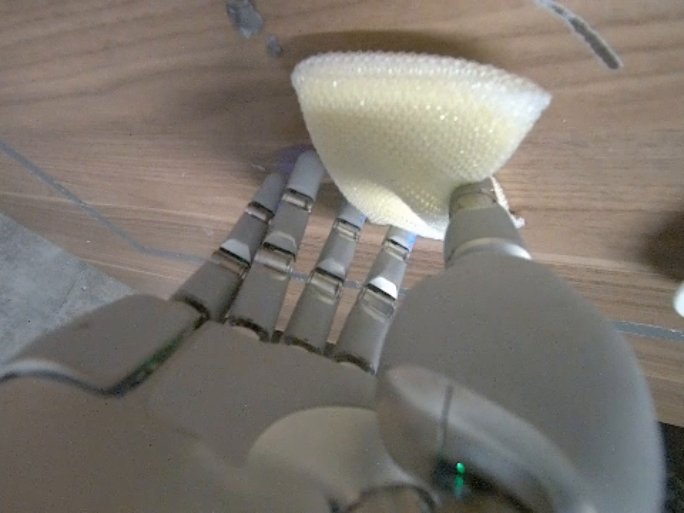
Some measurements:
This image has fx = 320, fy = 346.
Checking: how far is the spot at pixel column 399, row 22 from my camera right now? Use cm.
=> 10.5cm.
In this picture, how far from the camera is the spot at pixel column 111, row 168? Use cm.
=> 22.7cm.
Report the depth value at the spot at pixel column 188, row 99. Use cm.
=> 15.3cm.
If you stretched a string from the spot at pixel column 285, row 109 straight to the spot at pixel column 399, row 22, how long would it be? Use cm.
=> 6.0cm.
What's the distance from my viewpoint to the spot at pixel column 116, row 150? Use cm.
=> 20.5cm.
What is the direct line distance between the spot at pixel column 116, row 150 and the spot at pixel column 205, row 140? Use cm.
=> 8.1cm.
